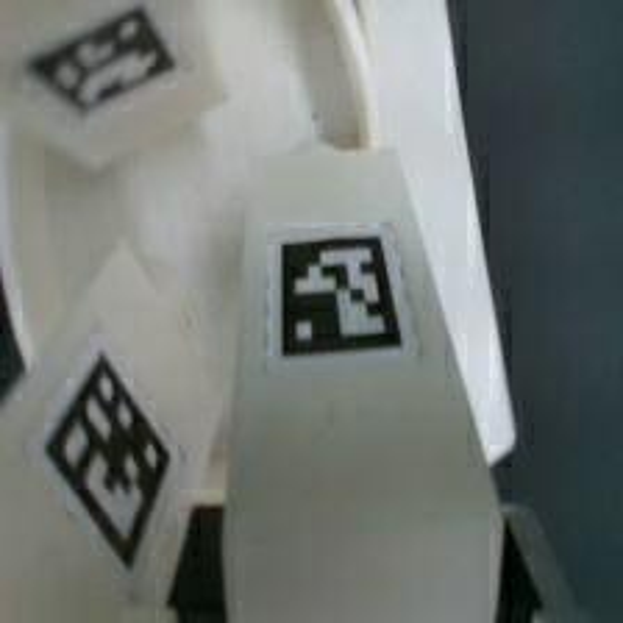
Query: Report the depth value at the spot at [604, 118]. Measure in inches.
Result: 6.0 inches.
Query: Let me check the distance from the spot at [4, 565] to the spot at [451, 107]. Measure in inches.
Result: 4.4 inches.
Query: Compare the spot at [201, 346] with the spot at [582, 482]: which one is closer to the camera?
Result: The spot at [201, 346].
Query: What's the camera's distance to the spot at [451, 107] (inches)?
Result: 4.6 inches.
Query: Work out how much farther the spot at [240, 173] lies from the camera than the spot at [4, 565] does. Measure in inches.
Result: 2.8 inches.
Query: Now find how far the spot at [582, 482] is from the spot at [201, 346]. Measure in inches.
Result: 5.8 inches.
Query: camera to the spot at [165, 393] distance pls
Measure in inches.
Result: 4.2 inches.
